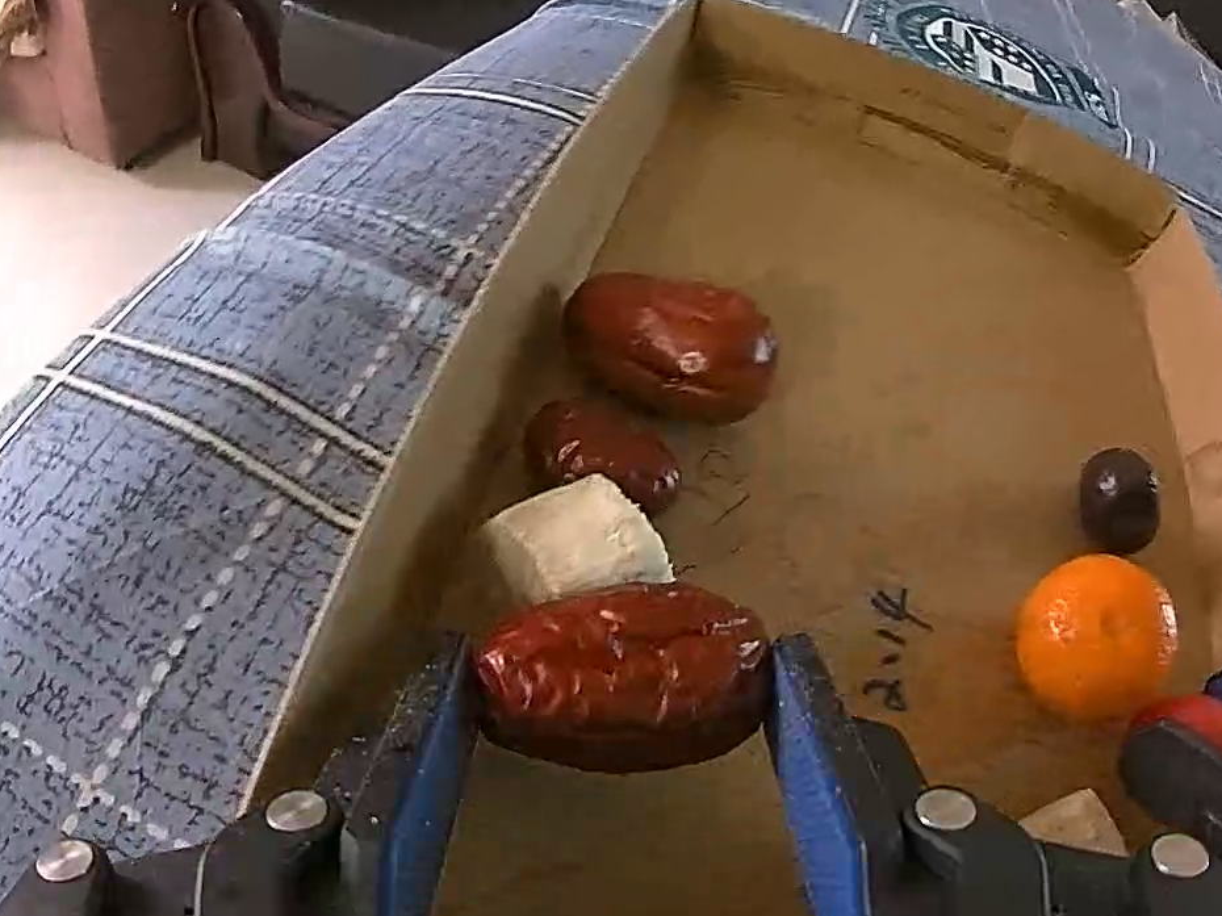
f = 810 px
[request] Of the two sideways gaps around the blue plaid cloth seen at (x=74, y=640), is the gap to the left border the larger one? Answer in JSON.
[reply] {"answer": "no"}
[request] In the camera image, which one lacks the other on its right side: the dark red date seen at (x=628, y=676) or the orange fruit seen at (x=1096, y=635)? Answer in JSON.
[reply] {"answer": "the orange fruit"}
[request] If the blue plaid cloth seen at (x=74, y=640) swapped spots with whatever lies at the centre of the frame, would the blue plaid cloth seen at (x=74, y=640) head left or right? Answer in JSON.
[reply] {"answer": "right"}
